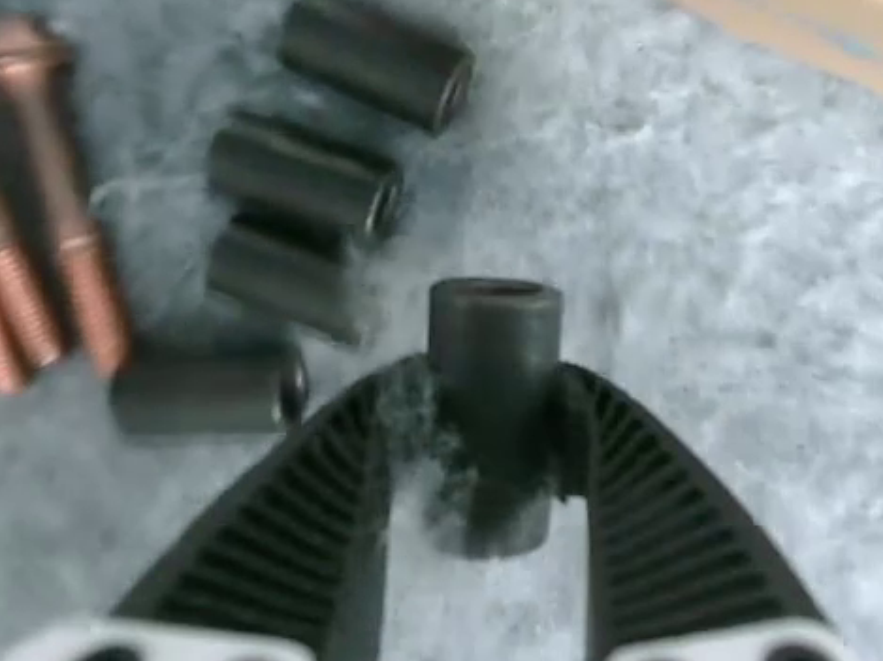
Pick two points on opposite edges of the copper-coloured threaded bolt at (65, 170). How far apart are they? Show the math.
True span ≈ 6.7 cm
Edge pixels: (8, 18), (129, 337)
Span in the image = √((129 - 8)² + (337 - 18)²) = 341 px
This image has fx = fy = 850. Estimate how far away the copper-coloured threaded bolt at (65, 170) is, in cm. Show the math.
Distance from the camera = focal length · true span / span in the image = 850 · 6.7 / 341 = 16.7 cm
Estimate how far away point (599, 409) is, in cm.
11.7
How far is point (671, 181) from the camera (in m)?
0.172
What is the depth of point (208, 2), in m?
0.175
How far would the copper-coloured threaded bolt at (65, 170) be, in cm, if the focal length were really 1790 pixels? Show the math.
Distance from the camera = focal length · true span / span in the image = 1790 · 6.7 / 341 = 35.2 cm
